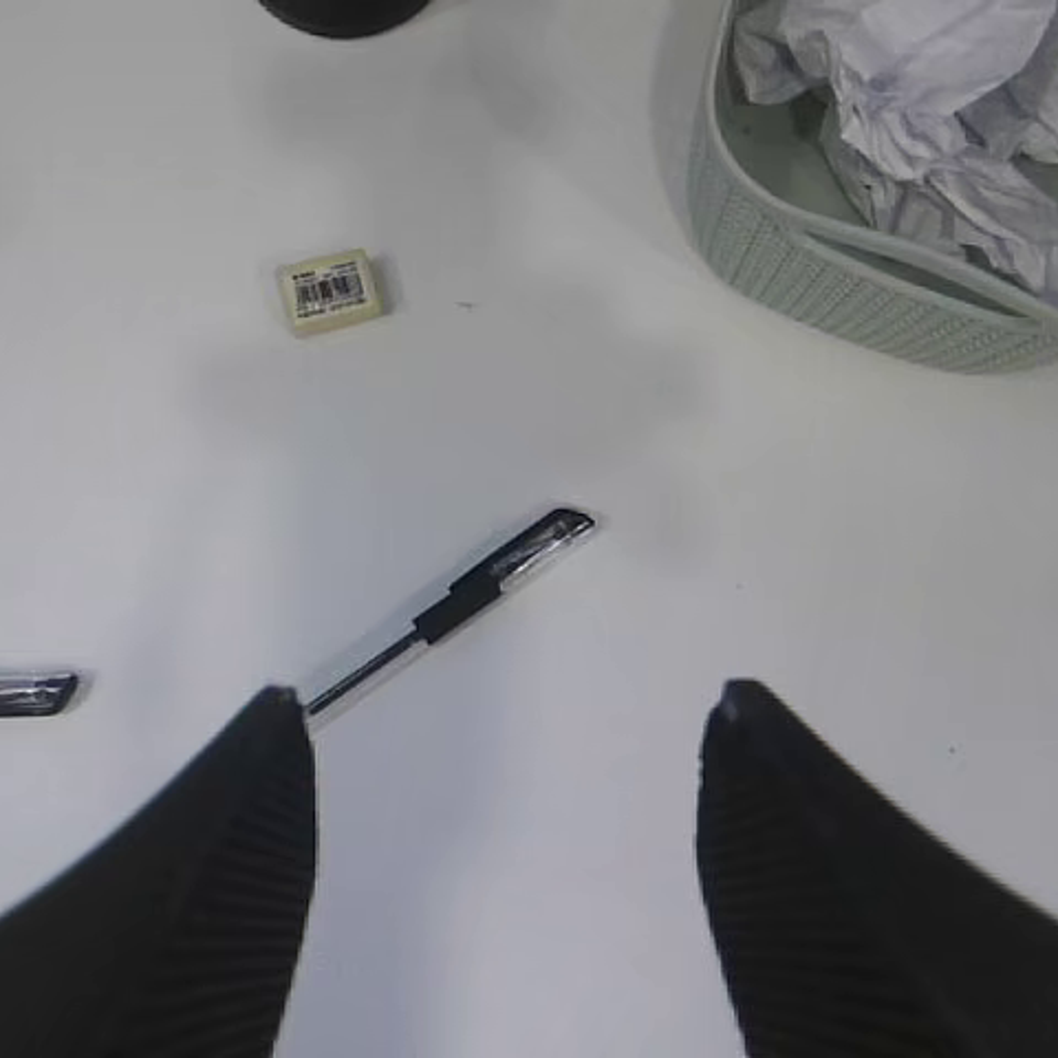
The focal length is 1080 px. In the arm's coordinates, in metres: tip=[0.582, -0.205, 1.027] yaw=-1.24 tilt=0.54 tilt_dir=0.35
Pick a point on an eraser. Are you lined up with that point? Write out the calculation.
Eraser: at (327, 292)
Spot straight below the gripper: (496, 647)
Offset right in the image ≈ -0.059 m
Offset up in the image ≈ 0.122 m
Image right, in the arm's axes = (cos(yaw), sin(yaw)) = (cos(-1.24), sin(-1.24)) = (0.325, -0.946)
Image up, in the arm's axes = (-sin(yaw), cos(yaw)) = (0.946, 0.325)
Move = offset right · image right + offset up · image up = -0.059 · (0.325, -0.946) + 0.122 · (0.946, 0.325) = (0.096, 0.095) m
Goal = tip + move = (0.582, -0.205) + (0.096, 0.095) = (0.678, -0.110) m
Distance to move = √(0.096² + 0.095²) = 0.135 m
Lined up (within 0.02 m)? 0.135 ≥ 0.02, so no
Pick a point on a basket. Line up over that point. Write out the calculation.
Basket: at (779, 230)
Spot straight below the gripper: (496, 647)
Offset right in the image ≈ 0.078 m
Offset up in the image ≈ 0.117 m
Image right, in the arm's axes = (cos(yaw), sin(yaw)) = (cos(-1.24), sin(-1.24)) = (0.325, -0.946)
Image up, in the arm's axes = (-sin(yaw), cos(yaw)) = (0.946, 0.325)
Move = offset right · image right + offset up · image up = 0.078 · (0.325, -0.946) + 0.117 · (0.946, 0.325) = (0.136, -0.036) m
Goal = tip + move = (0.582, -0.205) + (0.136, -0.036) = (0.718, -0.241) m
Distance to move = √(0.136² + (-0.036)²) = 0.141 m
Lined up before moving (within 0.02 m)? 0.141 ≥ 0.02, so no
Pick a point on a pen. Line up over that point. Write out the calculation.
Pen: at (29, 693)
Spot straight below the gripper: (496, 647)
Offset right in the image ≈ -0.149 m
Offset up in the image ≈ -0.013 m
Image right, in the arm's axes = (cos(yaw), sin(yaw)) = (cos(-1.24), sin(-1.24)) = (0.325, -0.946)
Image up, in the arm's axes = (-sin(yaw), cos(yaw)) = (0.946, 0.325)
Move = offset right · image right + offset up · image up = -0.149 · (0.325, -0.946) + (-0.013) · (0.946, 0.325) = (-0.061, 0.137) m
Goal = tip + move = (0.582, -0.205) + (-0.061, 0.137) = (0.521, -0.068) m
Distance to move = √((-0.061)² + 0.137²) = 0.150 m
Lined up before moving (within 0.02 m)? 0.150 ≥ 0.02, so no
